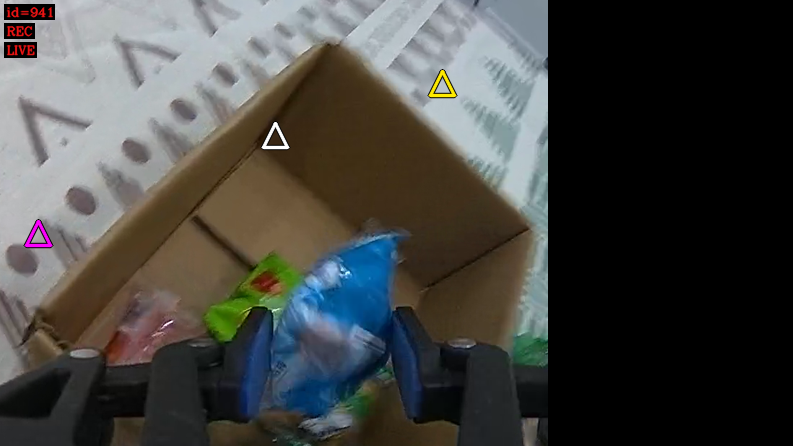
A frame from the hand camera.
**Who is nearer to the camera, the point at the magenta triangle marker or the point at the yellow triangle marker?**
the point at the magenta triangle marker

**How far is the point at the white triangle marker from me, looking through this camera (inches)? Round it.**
12 inches

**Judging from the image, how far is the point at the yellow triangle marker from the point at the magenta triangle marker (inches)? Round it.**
15 inches

